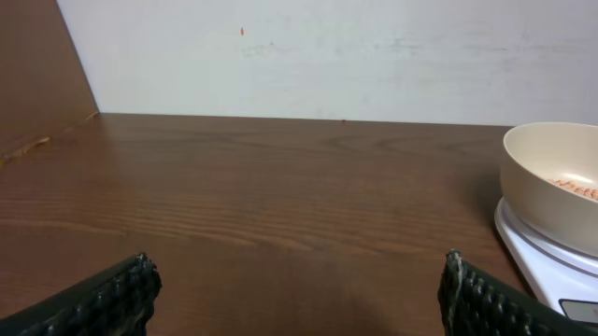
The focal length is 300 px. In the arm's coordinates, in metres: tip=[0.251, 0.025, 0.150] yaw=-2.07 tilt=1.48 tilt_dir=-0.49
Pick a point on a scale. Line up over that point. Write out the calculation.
Scale: at (559, 270)
Spot straight below the gripper: below the picture
Gap right in the picture ~ 0.224 m
Gap up in the picture ~ 0.118 m
Picture right, in the arm's axes = (cos(yaw), sin(yaw)) = (cos(-2.07), sin(-2.07)) = (-0.479, -0.878)
Picture up, in the arm's axes = (-sin(yaw), cos(yaw)) = (0.878, -0.479)
Move = gap right * picture right + gap up * picture up = 0.224 * (-0.479, -0.878) + 0.118 * (0.878, -0.479) = (-0.004, -0.253) m
Target = tip + move = (0.251, 0.025) + (-0.004, -0.253) = (0.247, -0.228) m
Distance to move = sqrt((-0.004)**2 + (-0.253)**2) = 0.253 m
Lined up before the move (within 0.02 m)? 0.253 >= 0.02, so no
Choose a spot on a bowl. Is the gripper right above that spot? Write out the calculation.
Bowl: at (551, 148)
Spot straight below the gripper: below the picture
Gap right in the picture ~ 0.284 m
Gap up in the picture ~ 0.242 m
Picture right, in the arm's axes = (cos(yaw), sin(yaw)) = (cos(-2.07), sin(-2.07)) = (-0.479, -0.878)
Picture up, in the arm's axes = (-sin(yaw), cos(yaw)) = (0.878, -0.479)
Move = gap right * picture right + gap up * picture up = 0.284 * (-0.479, -0.878) + 0.242 * (0.878, -0.479) = (0.076, -0.365) m
Target = tip + move = (0.251, 0.025) + (0.076, -0.365) = (0.327, -0.340) m
Distance to move = sqrt(0.076**2 + (-0.365)**2) = 0.373 m
Lined up (within 0.02 m)? 0.373 >= 0.02, so no
